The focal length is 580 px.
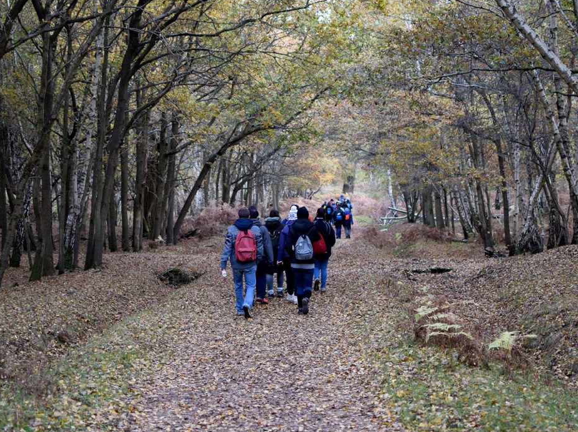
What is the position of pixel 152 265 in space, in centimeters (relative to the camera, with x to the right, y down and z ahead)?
(-417, 150, 1783)

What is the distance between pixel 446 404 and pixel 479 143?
17969mm

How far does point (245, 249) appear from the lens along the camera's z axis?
430 inches

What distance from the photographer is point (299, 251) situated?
451 inches

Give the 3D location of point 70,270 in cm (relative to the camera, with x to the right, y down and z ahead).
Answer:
(-603, 149, 1607)

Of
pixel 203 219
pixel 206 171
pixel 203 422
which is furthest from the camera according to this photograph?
pixel 203 219

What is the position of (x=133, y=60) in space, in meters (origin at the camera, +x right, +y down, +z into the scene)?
(-4.27, -4.28, 15.95)

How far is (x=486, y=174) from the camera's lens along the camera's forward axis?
2154 centimetres

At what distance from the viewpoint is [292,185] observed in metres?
47.7

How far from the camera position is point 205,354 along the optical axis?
8.85 m

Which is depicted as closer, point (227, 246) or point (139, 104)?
point (227, 246)

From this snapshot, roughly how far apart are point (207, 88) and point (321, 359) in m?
18.5

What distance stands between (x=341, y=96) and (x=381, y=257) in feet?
24.3

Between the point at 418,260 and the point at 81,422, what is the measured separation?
15.8 m

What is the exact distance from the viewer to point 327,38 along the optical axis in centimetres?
1578

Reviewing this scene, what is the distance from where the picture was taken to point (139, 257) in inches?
798

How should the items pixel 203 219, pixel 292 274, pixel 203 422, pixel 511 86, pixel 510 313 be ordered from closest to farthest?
pixel 203 422 < pixel 510 313 < pixel 292 274 < pixel 511 86 < pixel 203 219

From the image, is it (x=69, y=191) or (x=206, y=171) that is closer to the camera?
(x=69, y=191)

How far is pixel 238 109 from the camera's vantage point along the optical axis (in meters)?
20.0

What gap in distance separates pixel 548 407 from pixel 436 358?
1871 mm

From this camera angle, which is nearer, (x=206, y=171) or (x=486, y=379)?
(x=486, y=379)

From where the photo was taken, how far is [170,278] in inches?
648

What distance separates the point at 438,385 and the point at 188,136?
16.5 meters
